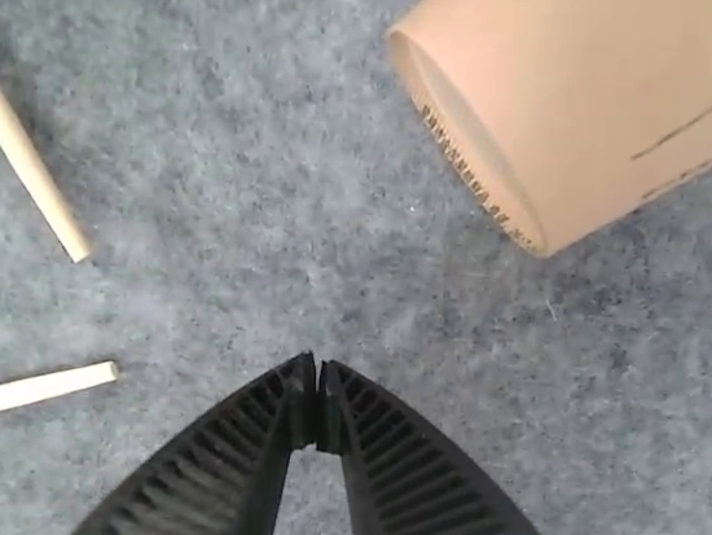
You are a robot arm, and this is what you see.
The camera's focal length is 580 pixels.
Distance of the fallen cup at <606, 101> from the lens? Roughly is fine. 9 cm
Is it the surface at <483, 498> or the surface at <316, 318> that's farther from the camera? The surface at <316, 318>
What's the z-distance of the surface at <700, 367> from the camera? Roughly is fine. 15 cm
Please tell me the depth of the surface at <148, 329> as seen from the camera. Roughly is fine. 13 cm
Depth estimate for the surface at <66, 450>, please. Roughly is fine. 13 cm
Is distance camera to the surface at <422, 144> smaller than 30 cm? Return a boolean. True
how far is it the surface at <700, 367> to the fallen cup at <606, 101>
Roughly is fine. 9 cm
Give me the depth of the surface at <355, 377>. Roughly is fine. 12 cm
